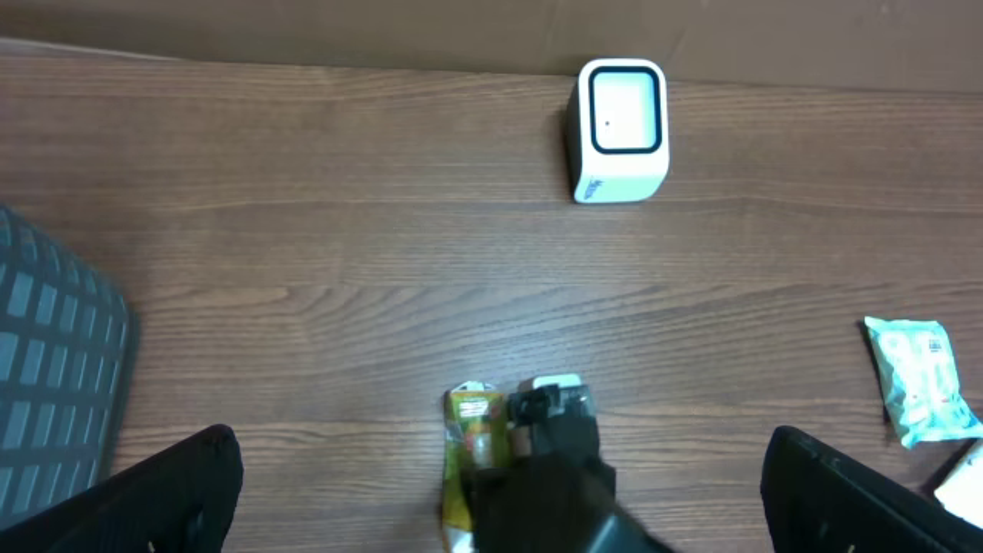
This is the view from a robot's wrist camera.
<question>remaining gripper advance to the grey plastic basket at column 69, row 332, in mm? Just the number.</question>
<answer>210</answer>
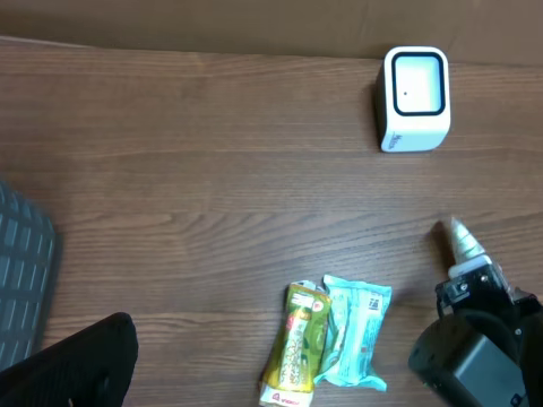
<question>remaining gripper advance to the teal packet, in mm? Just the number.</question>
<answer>281</answer>
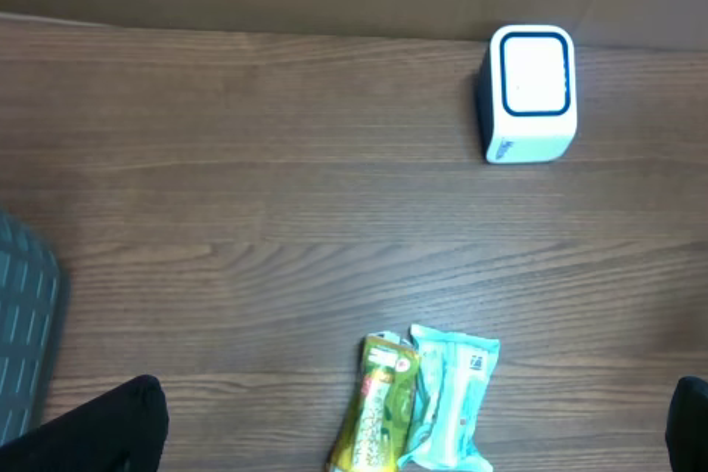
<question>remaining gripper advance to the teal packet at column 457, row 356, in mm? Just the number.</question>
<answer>280</answer>
